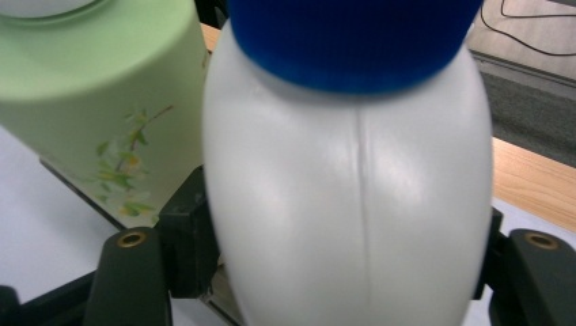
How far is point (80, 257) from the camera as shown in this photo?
239 millimetres

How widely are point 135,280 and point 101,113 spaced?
5.5cm

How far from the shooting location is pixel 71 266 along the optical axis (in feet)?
0.772

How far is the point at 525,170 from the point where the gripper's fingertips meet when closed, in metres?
0.296

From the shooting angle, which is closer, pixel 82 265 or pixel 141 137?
pixel 141 137

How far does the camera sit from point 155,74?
9.0cm

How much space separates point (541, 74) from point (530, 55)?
0.132 meters

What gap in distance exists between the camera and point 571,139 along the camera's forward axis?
3.548 feet

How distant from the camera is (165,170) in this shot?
117 mm

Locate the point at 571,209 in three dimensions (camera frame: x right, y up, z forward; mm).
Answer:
(262, -44, 271)

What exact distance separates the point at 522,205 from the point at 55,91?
1.139ft

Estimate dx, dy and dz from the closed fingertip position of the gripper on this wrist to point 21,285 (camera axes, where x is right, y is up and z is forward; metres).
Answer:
(-0.216, -0.089, 0.116)

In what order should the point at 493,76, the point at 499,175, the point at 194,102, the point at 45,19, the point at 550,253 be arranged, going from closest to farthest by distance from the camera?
the point at 550,253, the point at 45,19, the point at 194,102, the point at 499,175, the point at 493,76

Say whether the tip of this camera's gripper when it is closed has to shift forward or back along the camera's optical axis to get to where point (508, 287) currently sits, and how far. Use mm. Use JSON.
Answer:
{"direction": "back", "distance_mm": 46}

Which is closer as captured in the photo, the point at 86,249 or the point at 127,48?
the point at 127,48

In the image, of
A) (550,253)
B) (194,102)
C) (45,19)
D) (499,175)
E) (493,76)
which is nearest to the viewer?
(550,253)

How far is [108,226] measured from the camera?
25.4 cm

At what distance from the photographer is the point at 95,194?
0.123m

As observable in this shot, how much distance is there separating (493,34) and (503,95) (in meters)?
0.443

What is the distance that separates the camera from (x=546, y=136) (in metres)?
1.093

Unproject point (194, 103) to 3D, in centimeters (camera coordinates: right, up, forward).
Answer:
(-3.5, 2.2, 11.2)

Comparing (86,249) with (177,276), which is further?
(86,249)

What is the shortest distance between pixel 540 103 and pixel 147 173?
5.037 ft

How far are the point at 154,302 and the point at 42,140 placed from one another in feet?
0.242

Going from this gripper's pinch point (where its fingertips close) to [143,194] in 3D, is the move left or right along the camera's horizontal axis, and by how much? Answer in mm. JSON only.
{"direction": "left", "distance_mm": 69}

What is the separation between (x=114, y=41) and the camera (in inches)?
3.42

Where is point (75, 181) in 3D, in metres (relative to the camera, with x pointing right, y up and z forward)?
(-0.084, -0.007, 0.116)
